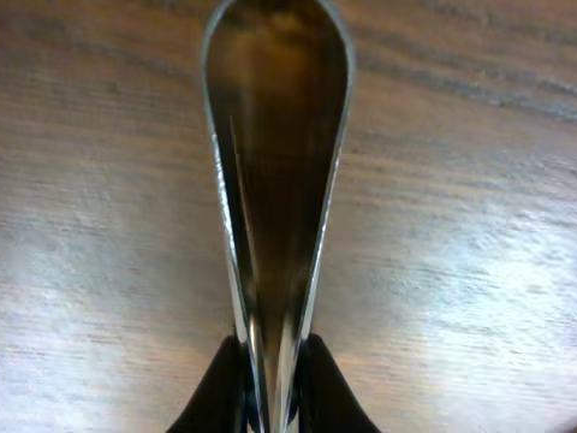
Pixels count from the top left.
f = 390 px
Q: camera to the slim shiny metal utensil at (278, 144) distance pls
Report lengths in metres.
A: Depth: 0.073 metres.
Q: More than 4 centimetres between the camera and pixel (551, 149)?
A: yes
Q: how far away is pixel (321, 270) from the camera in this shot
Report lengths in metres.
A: Looks like 0.087 metres.
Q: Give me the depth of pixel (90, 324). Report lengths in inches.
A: Estimated at 3.7 inches.
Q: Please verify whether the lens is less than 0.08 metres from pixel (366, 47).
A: yes
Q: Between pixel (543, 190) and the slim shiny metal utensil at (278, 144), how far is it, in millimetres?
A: Roughly 55 millimetres in a straight line.
